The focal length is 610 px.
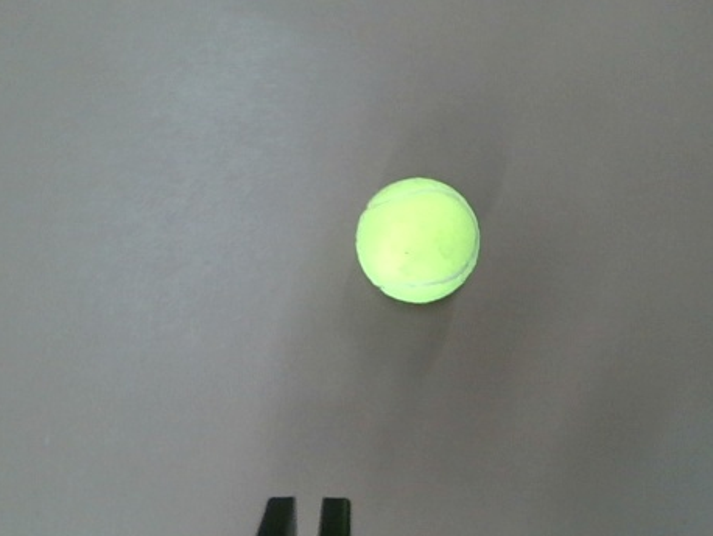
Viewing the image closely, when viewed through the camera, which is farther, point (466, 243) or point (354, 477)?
point (354, 477)

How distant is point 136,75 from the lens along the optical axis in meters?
0.34

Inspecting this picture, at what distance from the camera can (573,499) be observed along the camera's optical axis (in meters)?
0.37

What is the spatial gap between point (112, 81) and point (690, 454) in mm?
413

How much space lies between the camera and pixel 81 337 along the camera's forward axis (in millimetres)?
342

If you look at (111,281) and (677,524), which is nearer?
(111,281)

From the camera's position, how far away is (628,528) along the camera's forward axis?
378 mm

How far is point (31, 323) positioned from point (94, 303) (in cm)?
3.7

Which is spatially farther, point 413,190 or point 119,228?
point 119,228

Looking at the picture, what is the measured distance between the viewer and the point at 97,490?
13.69 inches

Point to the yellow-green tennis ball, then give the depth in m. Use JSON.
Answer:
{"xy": [417, 240], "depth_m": 0.302}

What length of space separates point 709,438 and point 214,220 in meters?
0.34

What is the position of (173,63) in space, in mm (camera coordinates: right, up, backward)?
(-101, 113, -337)

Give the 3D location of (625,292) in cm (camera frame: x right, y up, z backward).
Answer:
(16.3, -1.5, -36.8)

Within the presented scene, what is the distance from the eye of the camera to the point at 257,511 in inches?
14.06

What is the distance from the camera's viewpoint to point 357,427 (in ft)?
1.18

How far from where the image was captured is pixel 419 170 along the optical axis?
1.159 ft

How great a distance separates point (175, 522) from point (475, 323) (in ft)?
0.71

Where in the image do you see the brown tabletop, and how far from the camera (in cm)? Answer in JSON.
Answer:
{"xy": [47, 236], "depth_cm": 33.7}
